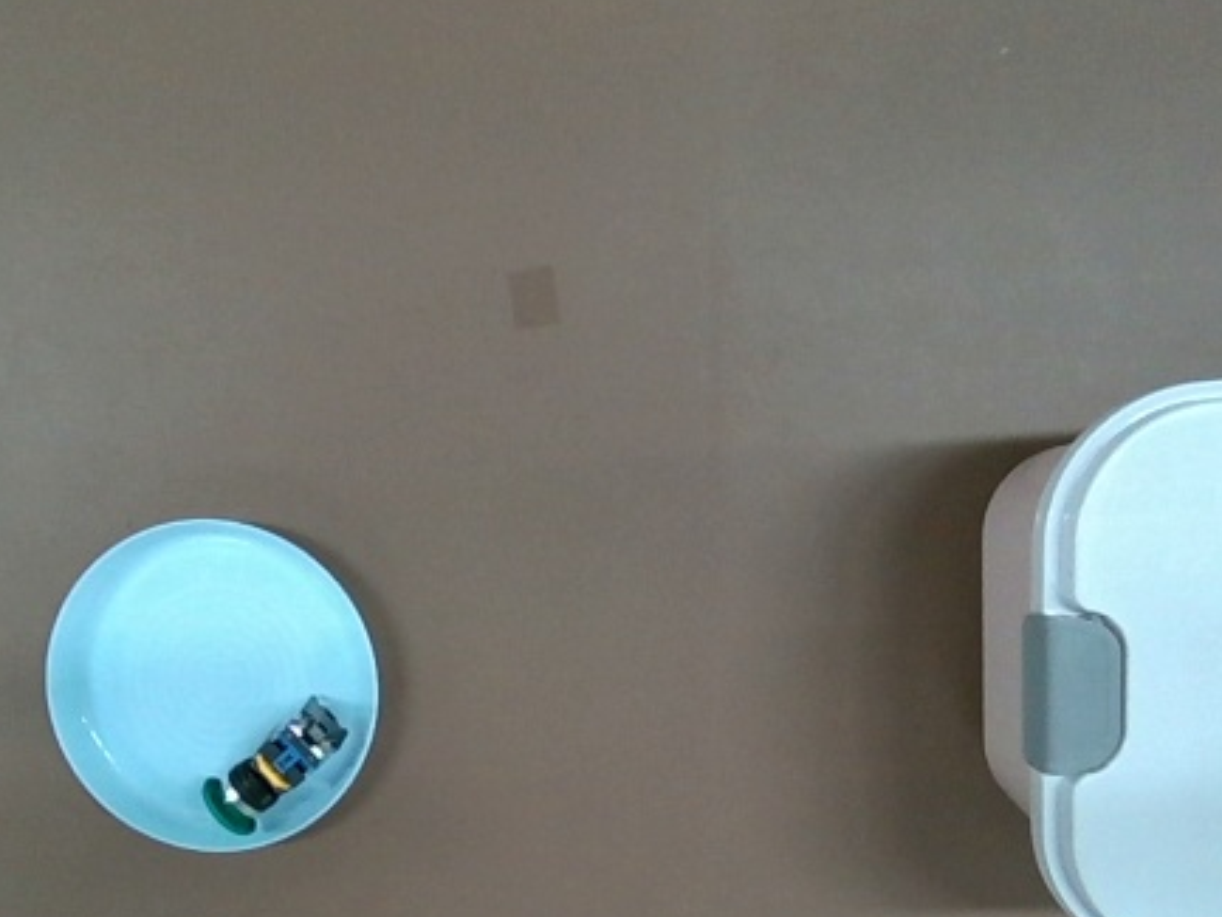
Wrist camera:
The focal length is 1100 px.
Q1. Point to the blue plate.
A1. (167, 650)

